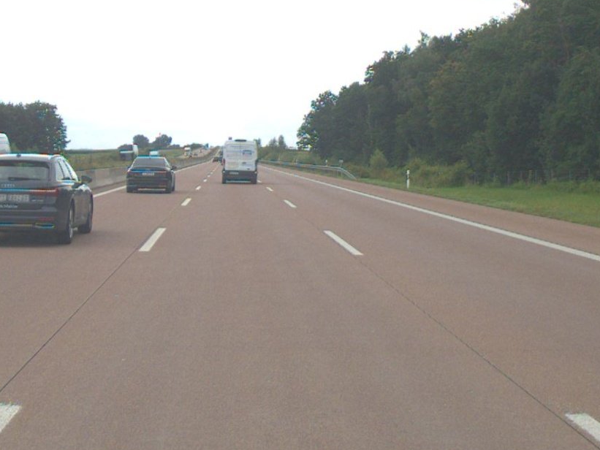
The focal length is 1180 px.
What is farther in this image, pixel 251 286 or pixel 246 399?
pixel 251 286

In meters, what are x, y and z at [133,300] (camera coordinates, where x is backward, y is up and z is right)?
(-12.62, -0.77, -1.78)

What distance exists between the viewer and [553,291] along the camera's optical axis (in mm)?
14238

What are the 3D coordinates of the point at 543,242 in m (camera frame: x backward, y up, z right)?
(-22.67, -0.31, 4.62)

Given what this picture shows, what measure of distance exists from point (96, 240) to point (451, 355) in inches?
499

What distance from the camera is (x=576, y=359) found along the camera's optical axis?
9423 millimetres

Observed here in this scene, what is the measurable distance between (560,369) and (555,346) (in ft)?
3.65

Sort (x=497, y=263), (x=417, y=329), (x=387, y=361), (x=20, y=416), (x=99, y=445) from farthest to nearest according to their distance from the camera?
(x=497, y=263) → (x=417, y=329) → (x=387, y=361) → (x=20, y=416) → (x=99, y=445)

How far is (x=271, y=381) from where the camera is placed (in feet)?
27.0

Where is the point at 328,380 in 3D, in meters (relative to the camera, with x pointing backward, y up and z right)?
(-8.35, -1.03, 0.20)

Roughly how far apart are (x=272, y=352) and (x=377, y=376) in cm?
113

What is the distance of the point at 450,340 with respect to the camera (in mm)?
10297

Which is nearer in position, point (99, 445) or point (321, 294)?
point (99, 445)

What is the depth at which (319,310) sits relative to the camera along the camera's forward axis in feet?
39.3

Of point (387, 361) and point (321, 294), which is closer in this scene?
point (387, 361)

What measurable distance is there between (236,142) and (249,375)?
57015 mm

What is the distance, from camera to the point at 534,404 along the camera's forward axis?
7706 mm

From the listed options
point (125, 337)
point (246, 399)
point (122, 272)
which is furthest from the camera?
point (122, 272)

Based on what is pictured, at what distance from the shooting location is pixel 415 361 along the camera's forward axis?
9.18m

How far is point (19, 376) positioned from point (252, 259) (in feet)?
32.3

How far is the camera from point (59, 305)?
475 inches

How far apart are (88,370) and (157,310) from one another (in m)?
3.38

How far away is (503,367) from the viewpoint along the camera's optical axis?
29.5 feet
